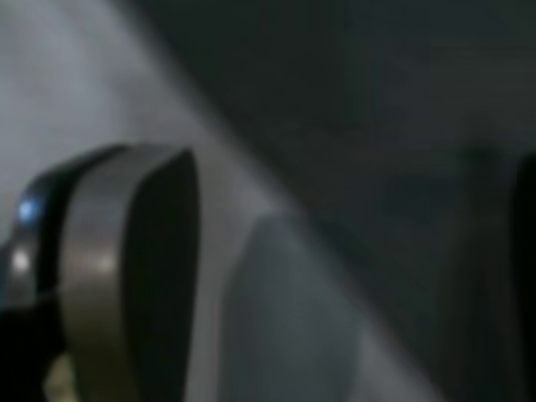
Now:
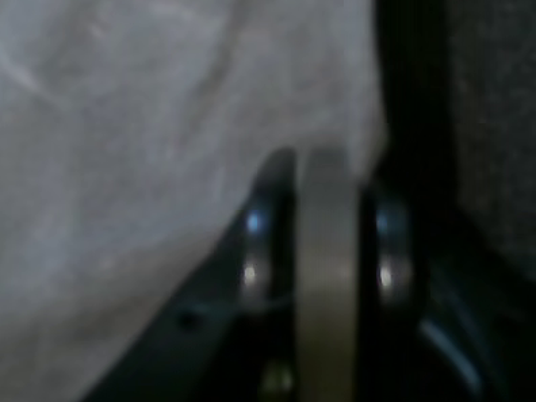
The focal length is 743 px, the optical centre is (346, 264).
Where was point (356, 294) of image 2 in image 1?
moved
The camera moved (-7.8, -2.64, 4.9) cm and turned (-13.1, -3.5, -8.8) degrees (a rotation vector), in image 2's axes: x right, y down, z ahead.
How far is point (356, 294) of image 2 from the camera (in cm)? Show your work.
In image 1: it moved, so can't triangulate
Estimated depth ≈ 9.2 cm
